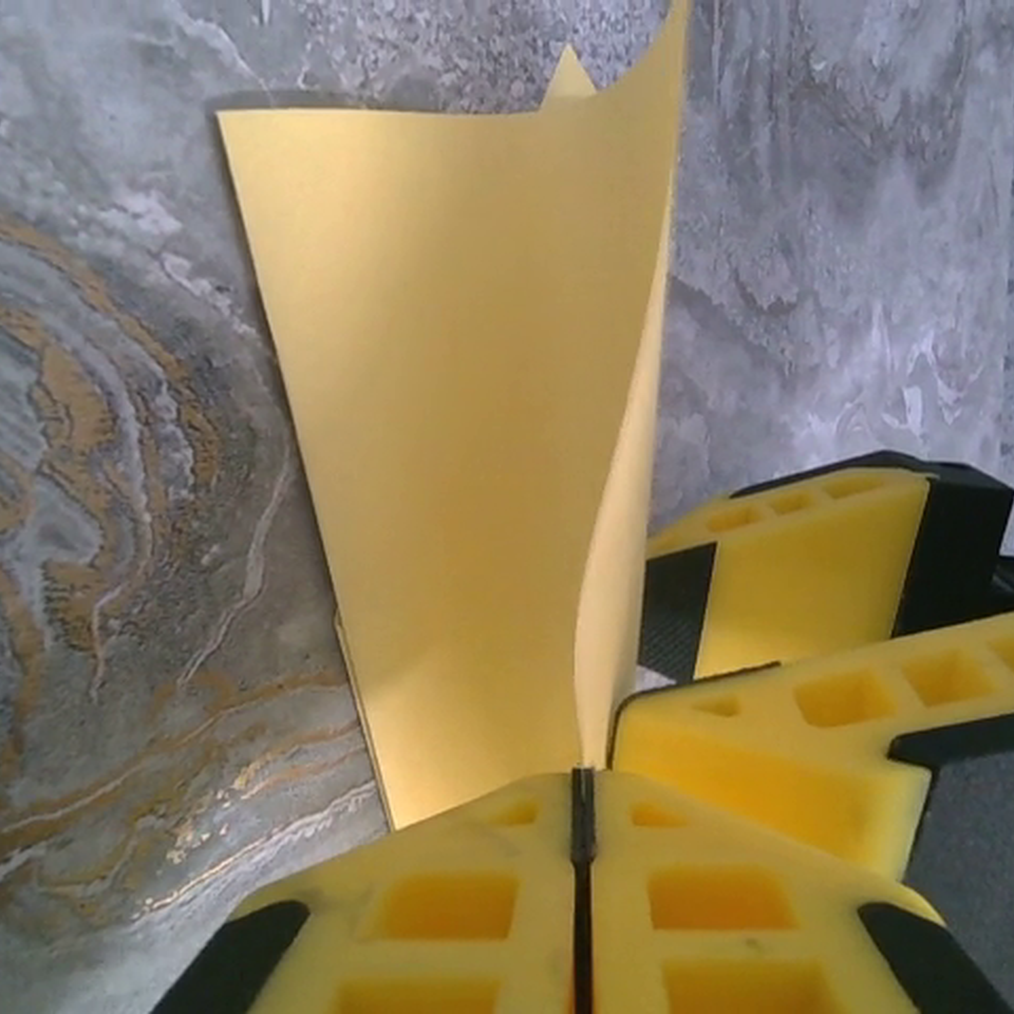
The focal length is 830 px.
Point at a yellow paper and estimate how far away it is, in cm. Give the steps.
Location: (463, 269)
Edge pixels: (464, 116), (608, 720)
Apparent size = √((608 − 464)² + (720 − 116)²) = 621 px
Actual size ≈ 8.2 cm
Depth = focal length × actual size / apparent size = 830 × 8.2 / 621 = 11.0 cm
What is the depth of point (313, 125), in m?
0.09
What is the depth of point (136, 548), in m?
0.08
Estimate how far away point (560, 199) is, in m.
0.11
